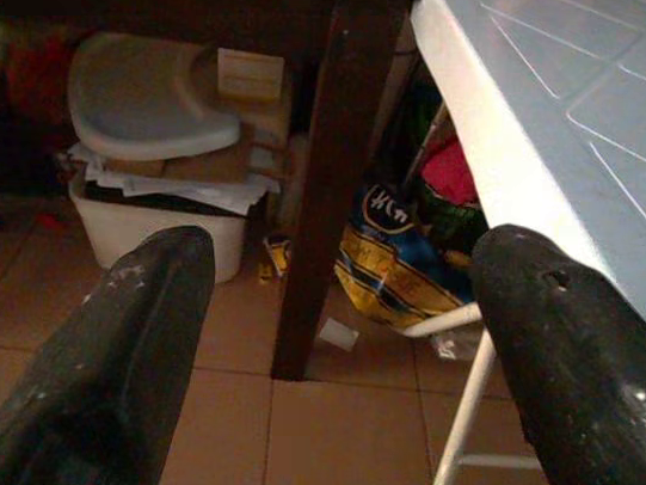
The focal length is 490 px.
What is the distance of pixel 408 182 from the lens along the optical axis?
0.981m

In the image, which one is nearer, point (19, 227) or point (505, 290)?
point (505, 290)

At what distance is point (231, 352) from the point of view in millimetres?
903

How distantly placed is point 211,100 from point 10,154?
453 millimetres

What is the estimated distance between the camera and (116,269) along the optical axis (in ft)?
0.255

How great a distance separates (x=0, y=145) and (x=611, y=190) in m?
1.113

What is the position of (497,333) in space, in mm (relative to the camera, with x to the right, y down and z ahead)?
(32, 17, 92)

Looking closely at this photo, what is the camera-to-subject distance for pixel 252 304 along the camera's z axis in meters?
0.977

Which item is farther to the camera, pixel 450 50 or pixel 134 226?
pixel 134 226

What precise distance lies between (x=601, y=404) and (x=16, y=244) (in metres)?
1.128

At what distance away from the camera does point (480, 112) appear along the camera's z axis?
9.93 inches

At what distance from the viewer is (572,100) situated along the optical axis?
242mm

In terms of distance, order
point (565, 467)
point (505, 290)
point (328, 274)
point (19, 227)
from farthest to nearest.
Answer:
1. point (19, 227)
2. point (328, 274)
3. point (505, 290)
4. point (565, 467)

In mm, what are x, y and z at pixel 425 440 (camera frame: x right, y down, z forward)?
(179, 345, 865)

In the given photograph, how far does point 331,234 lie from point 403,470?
1.514 ft

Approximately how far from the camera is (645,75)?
0.285m

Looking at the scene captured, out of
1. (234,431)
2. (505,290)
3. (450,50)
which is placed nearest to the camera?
(505,290)

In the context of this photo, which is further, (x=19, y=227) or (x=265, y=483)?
(x=19, y=227)

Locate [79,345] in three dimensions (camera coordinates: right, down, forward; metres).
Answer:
(-0.031, 0.013, 0.063)

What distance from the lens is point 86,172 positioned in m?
0.821

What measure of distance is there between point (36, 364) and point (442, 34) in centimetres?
32.9

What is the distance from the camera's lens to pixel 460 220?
2.952 feet
